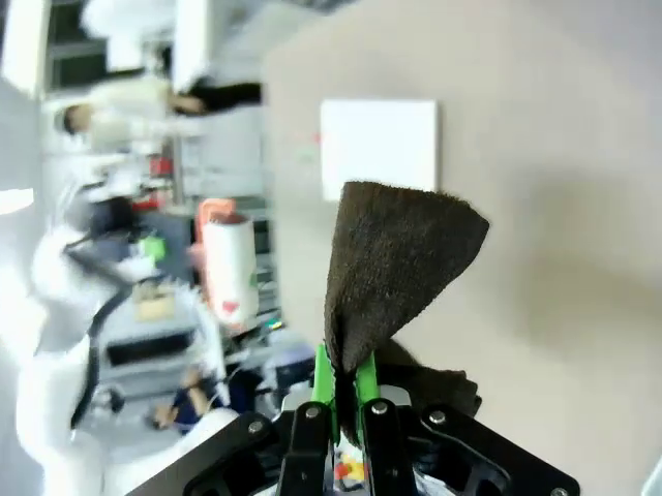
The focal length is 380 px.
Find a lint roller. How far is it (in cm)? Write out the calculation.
Position in the image: (230, 273)
Edges: (205, 267), (256, 263)
Size in pixels = sqrt((256 - 205)^2 + (267 - 263)^2) = 51 px
Physical size: about 5.0 cm
Distance from the camera = focal length * physical size / size in pixels = 380 * 5.0 / 51 = 37.3 cm
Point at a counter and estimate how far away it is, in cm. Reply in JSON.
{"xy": [559, 207], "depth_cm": 26.7}
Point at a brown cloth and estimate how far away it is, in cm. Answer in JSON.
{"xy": [398, 259], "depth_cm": 12.0}
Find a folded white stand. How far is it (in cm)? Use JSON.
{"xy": [380, 145], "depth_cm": 38.8}
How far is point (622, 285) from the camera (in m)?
0.225
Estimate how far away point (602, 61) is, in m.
0.203
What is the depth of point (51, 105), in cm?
378.7
